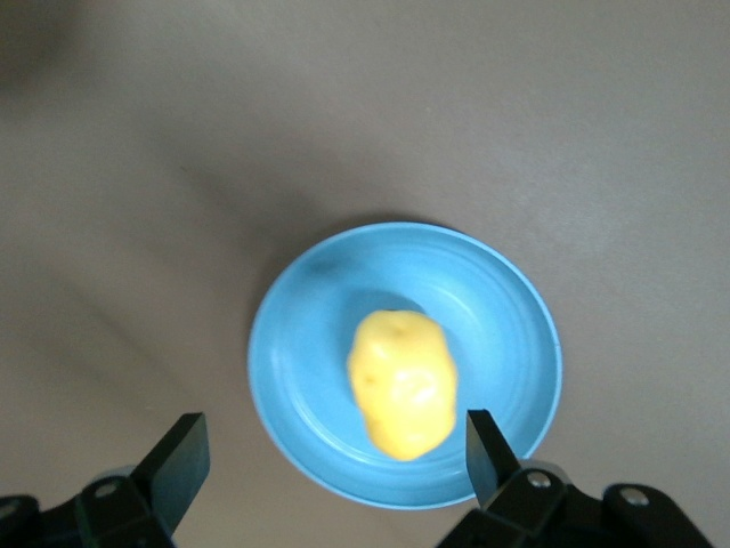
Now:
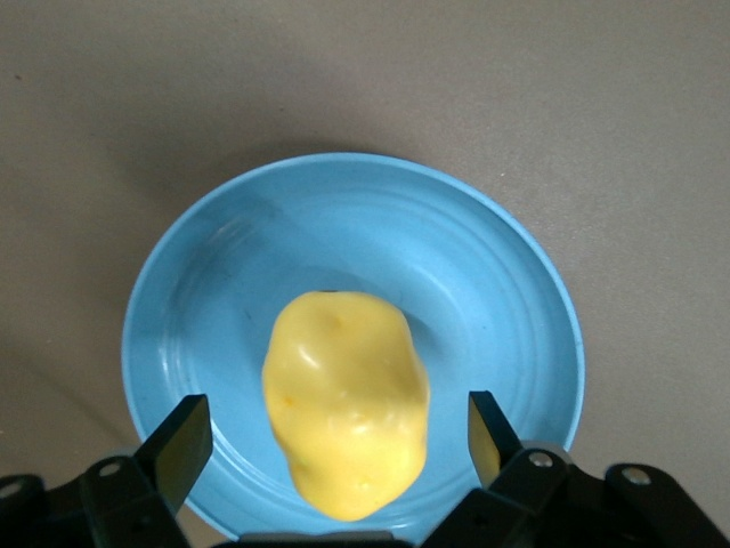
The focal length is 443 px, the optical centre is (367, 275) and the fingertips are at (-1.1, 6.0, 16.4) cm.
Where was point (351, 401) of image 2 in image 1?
[407, 381]
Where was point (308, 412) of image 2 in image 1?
[381, 387]
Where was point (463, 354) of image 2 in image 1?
[480, 352]
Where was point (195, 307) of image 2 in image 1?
[297, 322]
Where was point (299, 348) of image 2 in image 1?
[375, 347]
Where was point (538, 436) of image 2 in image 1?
[532, 410]
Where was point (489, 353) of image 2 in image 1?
[498, 352]
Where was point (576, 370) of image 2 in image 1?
[556, 364]
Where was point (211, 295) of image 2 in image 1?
[307, 313]
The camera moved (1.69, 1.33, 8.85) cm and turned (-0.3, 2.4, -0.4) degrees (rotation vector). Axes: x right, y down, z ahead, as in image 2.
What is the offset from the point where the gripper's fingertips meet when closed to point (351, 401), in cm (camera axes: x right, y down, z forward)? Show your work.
Same point in image 1: (407, 381)
Lens distortion: small
Without the rotation = (407, 381) rotated by (0.3, -2.4, 0.4) degrees = (388, 378)
Parallax in x = 388 - 351 = 37 px
Pixels from centre = 388 - 367 = 21 px
Depth = (focal length * move right - pixels from centre * move ahead) / parallax = (443 * 1.69 - 21 * 8.85) / 37 = (748.67 - 185.85) / 37 = 562.82 / 37 = 15.2 cm
Right of the camera = (x - centre x) * depth / focal length = (351 - 367) * 15.2 / 443 = -0.5 cm
Down from the camera = (y - centre y) * depth / focal length = (401 - 275) * 15.2 / 443 = 4.3 cm
From the fingertips = (right, down, depth) - fingertips = (-0.5, 4.3, 15.2) - (-1.1, 6.0, 16.4) = (0.6, -1.7, -1.2) cm
Would closing now pinch that exact spot? maybe
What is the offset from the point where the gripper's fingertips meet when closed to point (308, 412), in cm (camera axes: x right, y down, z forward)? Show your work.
Same point in image 1: (381, 387)
Lens distortion: small
Without the rotation = (381, 387) rotated by (0.3, -2.4, 0.4) degrees = (362, 385)
Parallax in x = 362 - 308 = 54 px
Pixels from centre = 362 - 367 = -5 px
Depth = (focal length * move right - pixels from centre * move ahead) / parallax = (443 * 1.69 - (-5) * 8.85) / 54 = (748.67 - (-44.25)) / 54 = 792.92 / 54 = 14.7 cm
Right of the camera = (x - centre x) * depth / focal length = (308 - 367) * 14.7 / 443 = -2.0 cm
Down from the camera = (y - centre y) * depth / focal length = (412 - 275) * 14.7 / 443 = 4.5 cm
From the fingertips = (right, down, depth) - fingertips = (-2.0, 4.5, 14.7) - (-1.1, 6.0, 16.4) = (-0.9, -1.5, -1.7) cm
Would closing now pinch that exact spot? maybe
